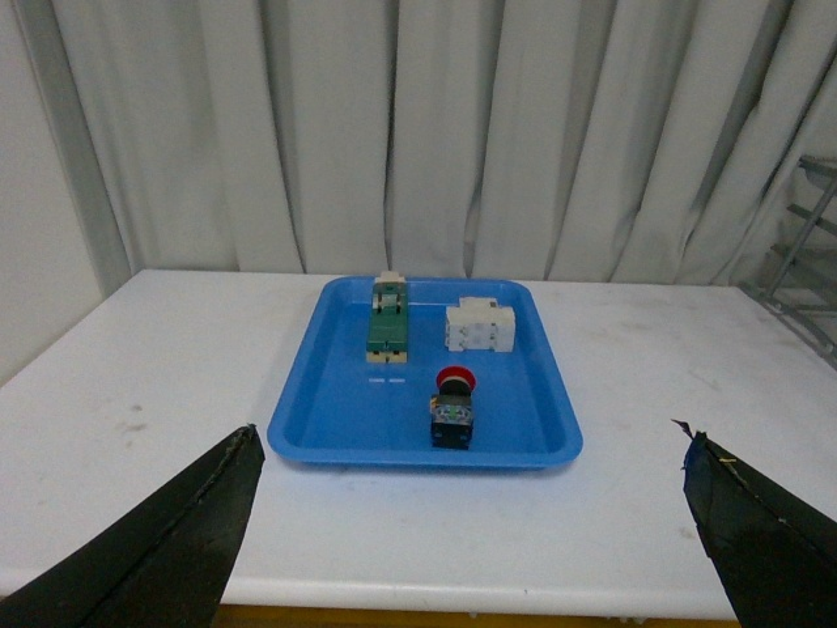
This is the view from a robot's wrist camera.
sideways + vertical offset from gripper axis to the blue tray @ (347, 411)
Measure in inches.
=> Left 3.0 in, then down 10.1 in
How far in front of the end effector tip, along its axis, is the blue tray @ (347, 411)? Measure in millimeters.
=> 314 mm
